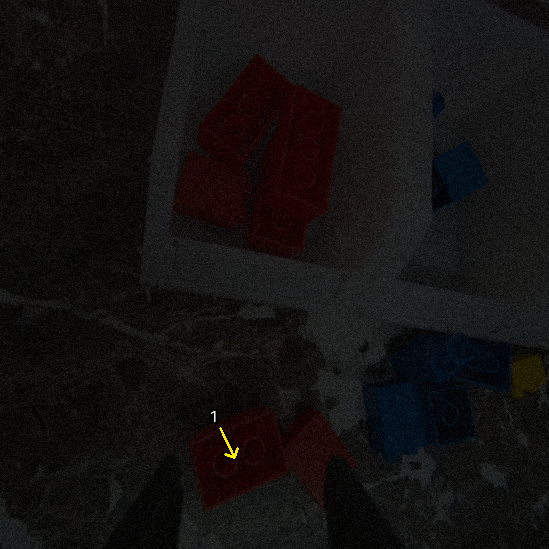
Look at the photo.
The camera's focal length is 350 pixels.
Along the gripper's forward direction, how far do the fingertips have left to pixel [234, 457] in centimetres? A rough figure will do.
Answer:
6cm
